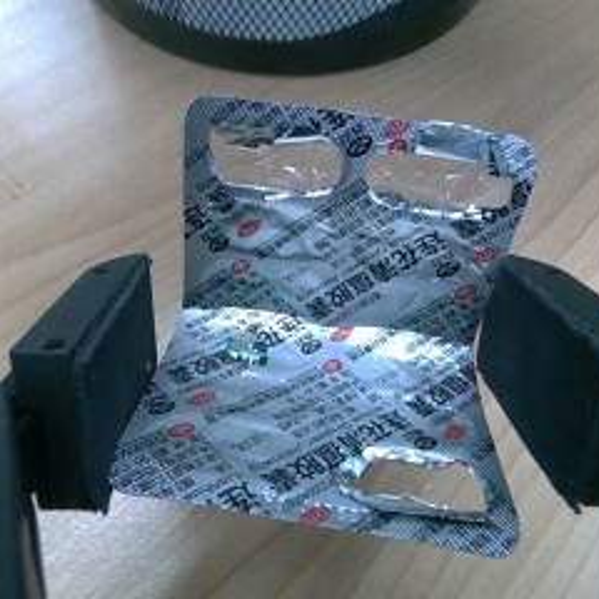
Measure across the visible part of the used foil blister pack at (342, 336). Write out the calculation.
Physical span: about 7.2 cm
Edge pixels: (311, 522), (380, 119)
Apparent span = sqrt((380 - 311)^2 + (522 - 119)^2) = 409 px
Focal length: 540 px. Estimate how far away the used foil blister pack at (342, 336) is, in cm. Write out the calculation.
Distance = focal length * physical span / apparent span = 540 * 7.2 / 409 = 9.5 cm
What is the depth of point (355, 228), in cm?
10.8
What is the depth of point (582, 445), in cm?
7.8
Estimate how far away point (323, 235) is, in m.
0.110
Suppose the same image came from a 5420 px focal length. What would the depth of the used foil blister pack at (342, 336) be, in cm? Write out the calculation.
Distance = focal length * physical span / apparent span = 5420 * 7.2 / 409 = 95.4 cm
